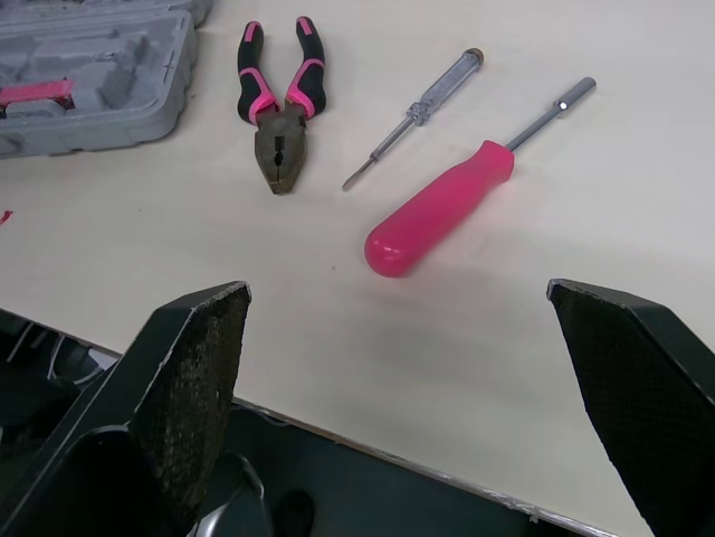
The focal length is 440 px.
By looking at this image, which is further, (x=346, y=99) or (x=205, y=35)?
(x=205, y=35)

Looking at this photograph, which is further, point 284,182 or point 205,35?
point 205,35

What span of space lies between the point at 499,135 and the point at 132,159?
0.209 meters

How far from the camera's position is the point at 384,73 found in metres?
0.277

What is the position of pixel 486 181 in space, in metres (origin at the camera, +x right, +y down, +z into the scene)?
(0.062, -0.044, 0.210)

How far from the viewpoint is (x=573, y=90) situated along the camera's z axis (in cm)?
25.2

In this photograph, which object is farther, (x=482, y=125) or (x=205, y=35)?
(x=205, y=35)

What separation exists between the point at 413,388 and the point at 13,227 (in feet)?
0.729

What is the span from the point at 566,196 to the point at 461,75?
10.7 cm

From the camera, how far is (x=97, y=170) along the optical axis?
0.247m

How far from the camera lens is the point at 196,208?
0.225m

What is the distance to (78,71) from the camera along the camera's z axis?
11.17 inches

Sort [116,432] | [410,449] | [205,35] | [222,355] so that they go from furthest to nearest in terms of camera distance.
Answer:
[205,35], [410,449], [222,355], [116,432]

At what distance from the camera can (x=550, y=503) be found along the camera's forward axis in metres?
0.138

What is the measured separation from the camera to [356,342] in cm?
17.8

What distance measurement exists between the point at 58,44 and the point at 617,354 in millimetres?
376

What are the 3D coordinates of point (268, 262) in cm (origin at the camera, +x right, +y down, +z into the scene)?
(-4.2, -0.5, 20.3)

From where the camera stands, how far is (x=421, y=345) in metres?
0.175

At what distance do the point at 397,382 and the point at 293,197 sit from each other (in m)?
0.110

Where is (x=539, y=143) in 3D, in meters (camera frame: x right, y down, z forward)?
(0.097, -0.069, 0.233)

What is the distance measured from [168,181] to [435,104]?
15.8cm

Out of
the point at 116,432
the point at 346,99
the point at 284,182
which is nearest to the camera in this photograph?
the point at 116,432

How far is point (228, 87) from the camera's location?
0.280 meters
